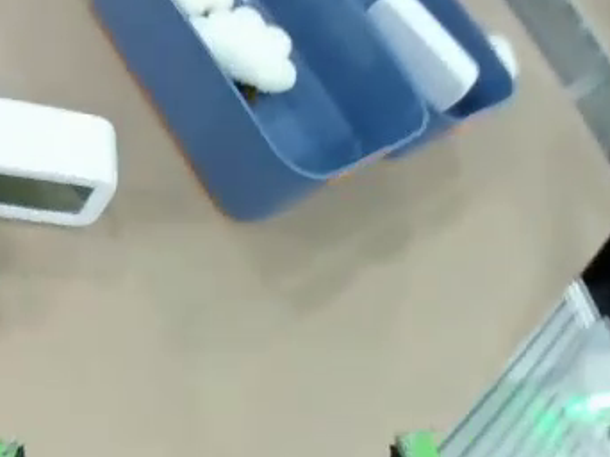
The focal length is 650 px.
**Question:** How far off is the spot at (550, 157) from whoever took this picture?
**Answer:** 89.0 centimeters.

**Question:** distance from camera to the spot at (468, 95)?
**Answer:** 74.6 centimeters.

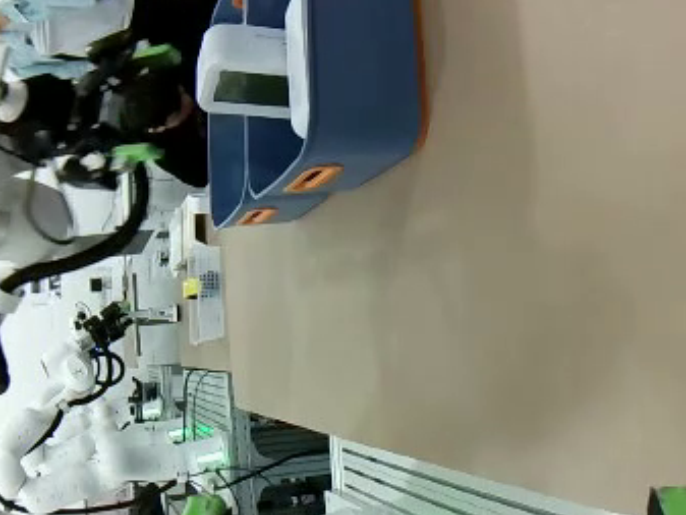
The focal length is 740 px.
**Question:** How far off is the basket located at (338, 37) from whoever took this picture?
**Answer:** 52.2 centimeters.

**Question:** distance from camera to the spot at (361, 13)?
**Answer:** 53.3 centimeters.

